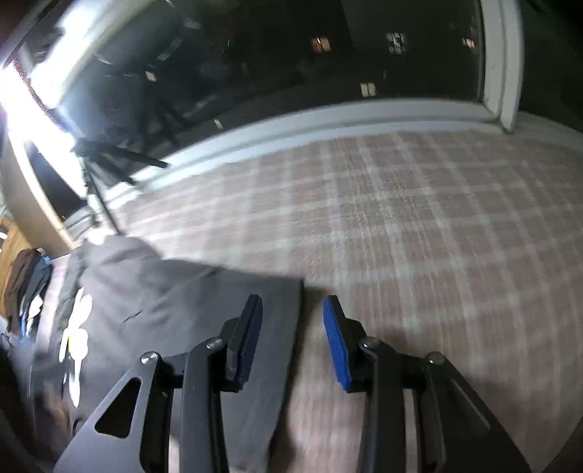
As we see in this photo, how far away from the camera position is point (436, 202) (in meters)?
0.185

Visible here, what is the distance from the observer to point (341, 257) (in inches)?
7.29

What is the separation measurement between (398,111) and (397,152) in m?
0.096

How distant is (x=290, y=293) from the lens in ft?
0.581

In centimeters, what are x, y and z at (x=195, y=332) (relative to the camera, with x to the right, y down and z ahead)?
(-8.2, 7.7, 17.0)

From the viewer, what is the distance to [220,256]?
225 mm

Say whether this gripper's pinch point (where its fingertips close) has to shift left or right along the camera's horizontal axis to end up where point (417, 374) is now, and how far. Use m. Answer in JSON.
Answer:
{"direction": "right", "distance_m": 0.045}

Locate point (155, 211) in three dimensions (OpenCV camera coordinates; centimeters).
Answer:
(-22.5, -5.2, 32.4)

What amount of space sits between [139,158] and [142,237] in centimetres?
15.5

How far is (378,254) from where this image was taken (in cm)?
17.6

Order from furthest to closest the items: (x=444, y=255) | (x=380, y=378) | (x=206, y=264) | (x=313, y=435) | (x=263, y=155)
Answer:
(x=263, y=155) > (x=206, y=264) > (x=444, y=255) > (x=313, y=435) > (x=380, y=378)

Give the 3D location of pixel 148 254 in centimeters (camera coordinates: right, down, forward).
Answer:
(-18.2, 1.4, 24.7)

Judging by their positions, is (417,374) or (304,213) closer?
(417,374)

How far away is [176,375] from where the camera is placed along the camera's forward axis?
6.4cm

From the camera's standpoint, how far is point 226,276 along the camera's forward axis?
0.204 meters

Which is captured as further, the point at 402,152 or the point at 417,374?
the point at 402,152

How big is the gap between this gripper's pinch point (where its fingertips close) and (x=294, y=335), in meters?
0.043

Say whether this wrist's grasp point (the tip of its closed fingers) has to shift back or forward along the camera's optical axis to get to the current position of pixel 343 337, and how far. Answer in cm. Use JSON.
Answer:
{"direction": "back", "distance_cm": 4.4}

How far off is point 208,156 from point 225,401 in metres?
0.360

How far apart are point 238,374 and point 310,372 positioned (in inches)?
3.59

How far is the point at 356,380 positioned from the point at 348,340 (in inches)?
0.80

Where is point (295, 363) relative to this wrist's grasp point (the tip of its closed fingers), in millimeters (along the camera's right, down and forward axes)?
(3, 52, 18)

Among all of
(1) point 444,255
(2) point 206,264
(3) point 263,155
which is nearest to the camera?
(1) point 444,255

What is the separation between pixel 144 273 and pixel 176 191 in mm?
166

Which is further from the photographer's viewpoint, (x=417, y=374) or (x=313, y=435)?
(x=313, y=435)

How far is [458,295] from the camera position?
0.134 m

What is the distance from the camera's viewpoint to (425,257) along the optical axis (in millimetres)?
161
